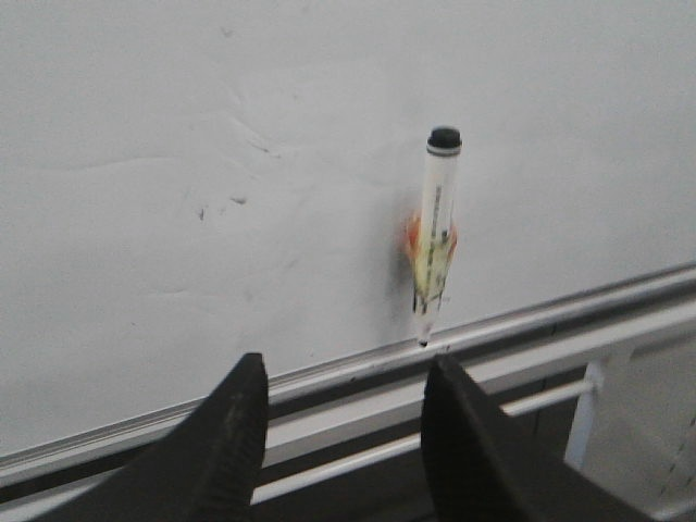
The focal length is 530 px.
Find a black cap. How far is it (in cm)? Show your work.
Location: (443, 136)
Endpoints: (430, 137), (459, 137)
Size in pixels = 459 − 430 = 29 px
Physical size ≈ 1.3 cm
Distance from the camera = focal length × physical size / size in pixels = 530 × 1.3 / 29 = 23.8 cm
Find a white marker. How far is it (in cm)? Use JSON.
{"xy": [431, 241], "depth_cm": 26.1}
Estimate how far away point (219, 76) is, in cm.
21.5
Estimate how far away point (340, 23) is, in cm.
21.8
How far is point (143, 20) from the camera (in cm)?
19.7
